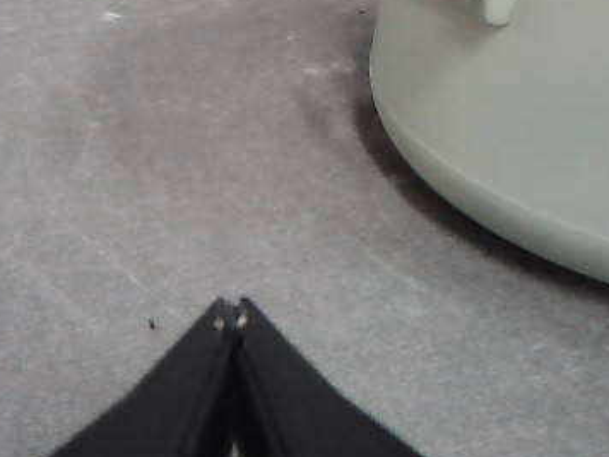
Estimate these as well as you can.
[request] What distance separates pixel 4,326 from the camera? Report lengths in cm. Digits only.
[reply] 26.9
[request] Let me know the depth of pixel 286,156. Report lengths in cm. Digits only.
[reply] 36.3
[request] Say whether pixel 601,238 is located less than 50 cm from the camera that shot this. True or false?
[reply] True
